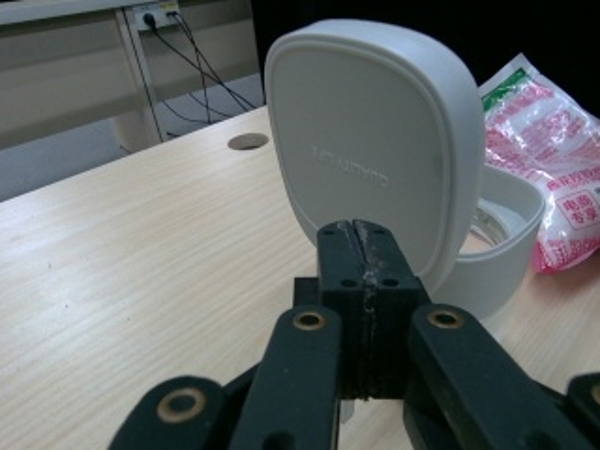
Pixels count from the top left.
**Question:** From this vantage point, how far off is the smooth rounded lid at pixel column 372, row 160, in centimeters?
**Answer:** That's 11.4 centimeters.

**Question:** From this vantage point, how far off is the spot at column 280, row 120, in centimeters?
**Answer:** That's 13.8 centimeters.

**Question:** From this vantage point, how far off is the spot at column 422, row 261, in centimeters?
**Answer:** That's 9.6 centimeters.

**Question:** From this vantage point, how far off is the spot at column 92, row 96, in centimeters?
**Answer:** That's 152.9 centimeters.

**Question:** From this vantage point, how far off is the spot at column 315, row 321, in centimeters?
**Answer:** That's 7.3 centimeters.

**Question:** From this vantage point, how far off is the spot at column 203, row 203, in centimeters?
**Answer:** That's 38.5 centimeters.

